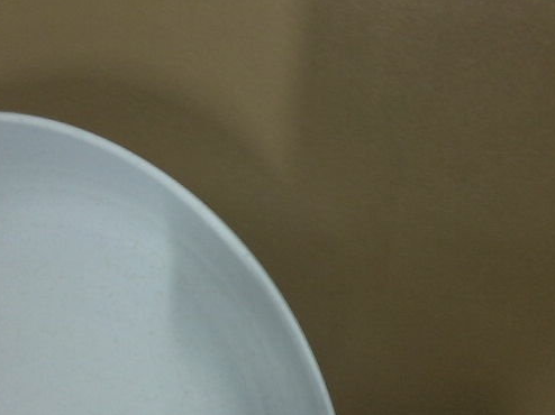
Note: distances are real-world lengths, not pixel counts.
how far between point (x=518, y=329) and point (x=278, y=9)
=> 13.1 cm
What's the as-the-crow-flies distance from point (x=538, y=10) to point (x=369, y=128)?
=> 6.2 cm
What's the camera's distance to point (x=538, y=10)?
=> 15.8 cm
Depth of point (x=518, y=329) from the viewer?
=> 16.5 cm
Distance of point (x=314, y=116) from the lens?
=> 17.3 cm
How far away does point (x=337, y=138) sit from the point where this was shot?
=> 17.3 cm
